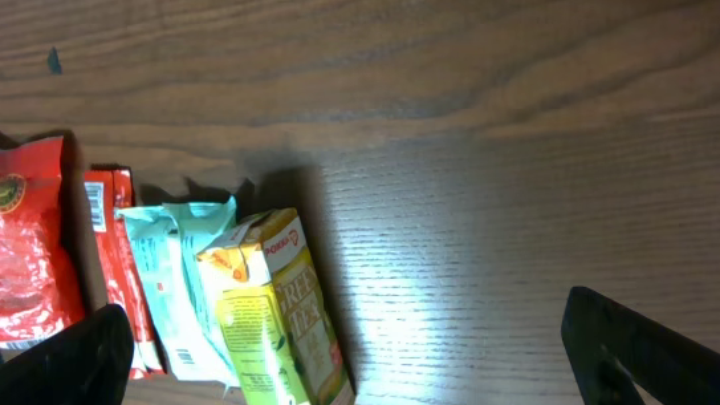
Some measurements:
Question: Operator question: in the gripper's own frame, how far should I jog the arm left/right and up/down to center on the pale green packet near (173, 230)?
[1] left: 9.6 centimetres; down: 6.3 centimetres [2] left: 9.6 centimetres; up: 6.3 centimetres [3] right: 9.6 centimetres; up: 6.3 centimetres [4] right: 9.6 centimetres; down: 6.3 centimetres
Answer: [1] left: 9.6 centimetres; down: 6.3 centimetres

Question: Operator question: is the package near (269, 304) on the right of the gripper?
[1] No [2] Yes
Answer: [1] No

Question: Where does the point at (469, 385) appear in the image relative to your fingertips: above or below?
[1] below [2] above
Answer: [1] below

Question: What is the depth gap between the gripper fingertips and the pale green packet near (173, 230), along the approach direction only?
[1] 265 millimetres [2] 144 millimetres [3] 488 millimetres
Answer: [2] 144 millimetres

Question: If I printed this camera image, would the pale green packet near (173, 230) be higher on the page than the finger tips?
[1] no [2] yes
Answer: [2] yes

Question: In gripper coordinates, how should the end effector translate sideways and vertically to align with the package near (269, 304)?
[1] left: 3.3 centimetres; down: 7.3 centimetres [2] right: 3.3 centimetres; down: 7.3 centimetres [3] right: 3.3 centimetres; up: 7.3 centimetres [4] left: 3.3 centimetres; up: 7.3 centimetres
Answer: [1] left: 3.3 centimetres; down: 7.3 centimetres

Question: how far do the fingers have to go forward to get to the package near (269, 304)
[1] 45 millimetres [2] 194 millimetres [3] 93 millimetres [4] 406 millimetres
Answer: [3] 93 millimetres

